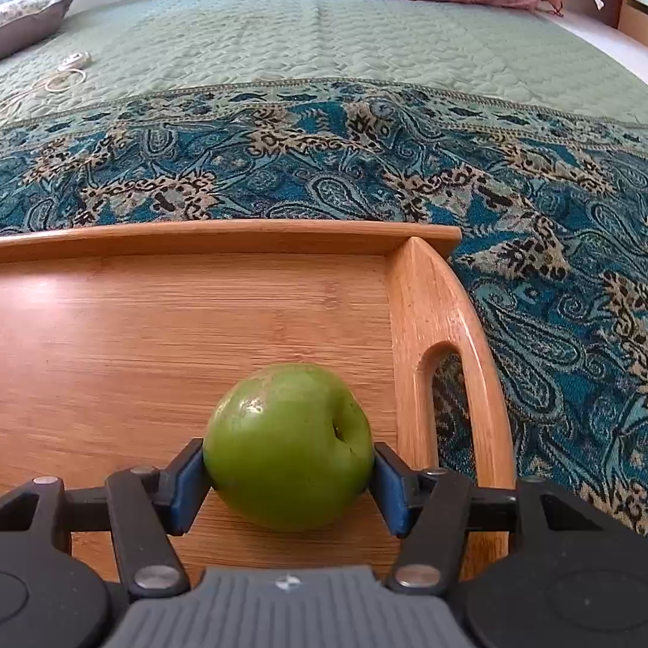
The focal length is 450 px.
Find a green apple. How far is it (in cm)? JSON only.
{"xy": [288, 445], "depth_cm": 11.1}
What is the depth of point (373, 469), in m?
0.120
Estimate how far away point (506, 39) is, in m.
0.592
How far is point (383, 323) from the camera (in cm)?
22.1
